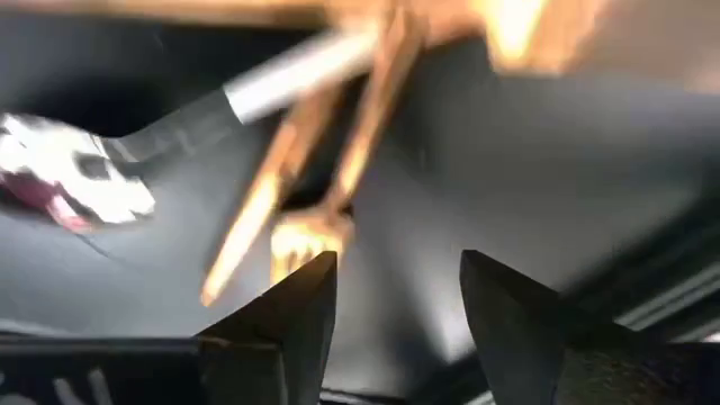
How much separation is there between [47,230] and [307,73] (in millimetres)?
92

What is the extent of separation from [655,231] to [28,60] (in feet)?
0.700

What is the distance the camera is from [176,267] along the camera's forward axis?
12.5 cm

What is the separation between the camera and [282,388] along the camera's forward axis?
0.059 metres

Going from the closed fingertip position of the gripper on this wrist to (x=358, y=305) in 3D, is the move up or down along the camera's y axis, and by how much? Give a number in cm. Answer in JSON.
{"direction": "down", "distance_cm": 2.5}

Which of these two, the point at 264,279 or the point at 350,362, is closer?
the point at 264,279

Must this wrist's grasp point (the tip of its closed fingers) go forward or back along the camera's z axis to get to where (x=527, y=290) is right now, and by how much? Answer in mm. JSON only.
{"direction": "back", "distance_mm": 33}

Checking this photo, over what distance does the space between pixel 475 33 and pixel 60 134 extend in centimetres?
10.5

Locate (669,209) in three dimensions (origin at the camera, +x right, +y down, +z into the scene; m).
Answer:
(0.123, 0.002, 0.145)

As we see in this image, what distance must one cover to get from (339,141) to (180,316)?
0.099 meters

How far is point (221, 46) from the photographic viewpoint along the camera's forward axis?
0.082m

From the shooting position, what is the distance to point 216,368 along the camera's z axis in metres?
0.038

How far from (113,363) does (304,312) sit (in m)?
0.037

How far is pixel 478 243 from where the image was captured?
0.141 m

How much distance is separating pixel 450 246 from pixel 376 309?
0.046 meters

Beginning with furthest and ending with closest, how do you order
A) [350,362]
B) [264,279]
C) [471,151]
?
[350,362] → [264,279] → [471,151]

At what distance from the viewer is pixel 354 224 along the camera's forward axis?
124mm

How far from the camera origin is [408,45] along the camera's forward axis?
86mm

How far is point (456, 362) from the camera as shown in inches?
8.24

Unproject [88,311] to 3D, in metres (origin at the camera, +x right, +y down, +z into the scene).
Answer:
(-0.102, 0.039, 0.133)

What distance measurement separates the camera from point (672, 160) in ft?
0.415

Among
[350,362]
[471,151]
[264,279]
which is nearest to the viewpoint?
[471,151]

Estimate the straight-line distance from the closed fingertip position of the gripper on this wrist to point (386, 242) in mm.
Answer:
24

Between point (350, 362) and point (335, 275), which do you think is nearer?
point (335, 275)

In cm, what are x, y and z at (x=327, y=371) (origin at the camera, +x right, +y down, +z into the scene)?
(-1.9, 8.8, 19.2)

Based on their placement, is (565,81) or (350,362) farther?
(350,362)

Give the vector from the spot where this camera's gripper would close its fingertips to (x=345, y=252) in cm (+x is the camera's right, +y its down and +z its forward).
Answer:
(-1.7, -0.1, 2.4)
